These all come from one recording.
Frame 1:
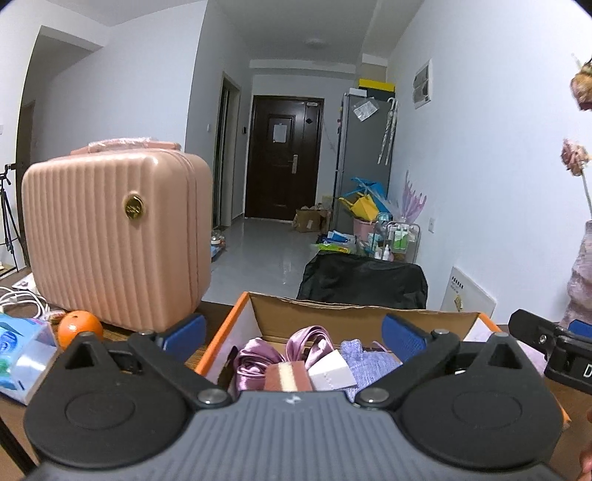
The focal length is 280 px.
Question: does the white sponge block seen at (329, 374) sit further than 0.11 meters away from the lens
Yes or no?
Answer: Yes

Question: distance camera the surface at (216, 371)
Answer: 0.215 meters

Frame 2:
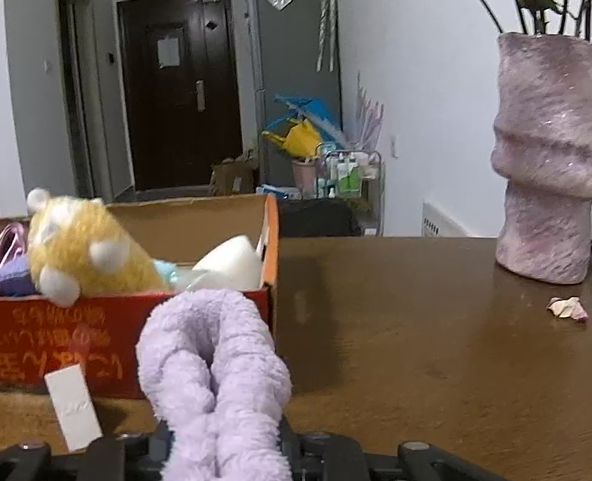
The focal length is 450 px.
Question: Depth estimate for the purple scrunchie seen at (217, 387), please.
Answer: 0.119 meters

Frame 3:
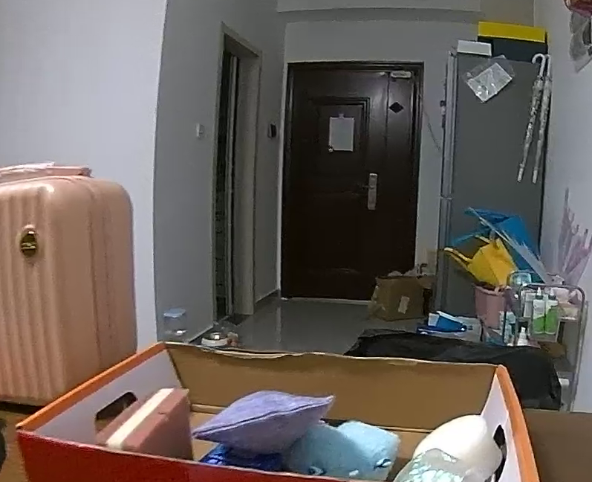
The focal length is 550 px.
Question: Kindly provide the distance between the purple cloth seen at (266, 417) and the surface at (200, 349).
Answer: 0.199 meters

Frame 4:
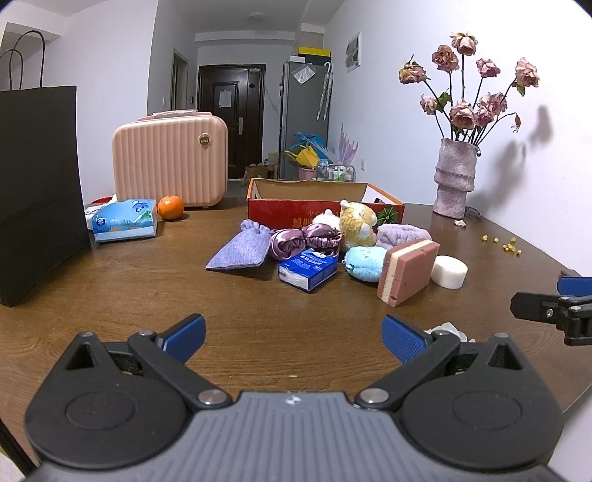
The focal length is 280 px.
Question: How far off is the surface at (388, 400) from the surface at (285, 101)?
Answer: 3.305 meters

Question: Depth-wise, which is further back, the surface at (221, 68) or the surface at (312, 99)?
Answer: The surface at (221, 68)

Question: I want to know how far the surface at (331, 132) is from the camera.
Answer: 2.932 meters

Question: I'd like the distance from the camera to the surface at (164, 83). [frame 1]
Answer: 2.126 meters

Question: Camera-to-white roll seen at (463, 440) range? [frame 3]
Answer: 0.352 meters

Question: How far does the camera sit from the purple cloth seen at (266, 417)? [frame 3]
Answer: 0.345 meters

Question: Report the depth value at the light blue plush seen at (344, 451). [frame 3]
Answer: 0.368 meters

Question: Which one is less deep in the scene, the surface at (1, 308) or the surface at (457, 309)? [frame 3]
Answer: The surface at (1, 308)

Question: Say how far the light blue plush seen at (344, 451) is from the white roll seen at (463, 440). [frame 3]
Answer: 0.085 meters

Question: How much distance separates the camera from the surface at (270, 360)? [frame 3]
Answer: 0.511 meters

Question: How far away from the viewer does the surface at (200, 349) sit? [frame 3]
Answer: 0.530 meters

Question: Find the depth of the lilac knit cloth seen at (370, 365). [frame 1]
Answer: 0.226 meters

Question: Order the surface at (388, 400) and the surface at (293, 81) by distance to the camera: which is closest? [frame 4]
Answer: The surface at (388, 400)

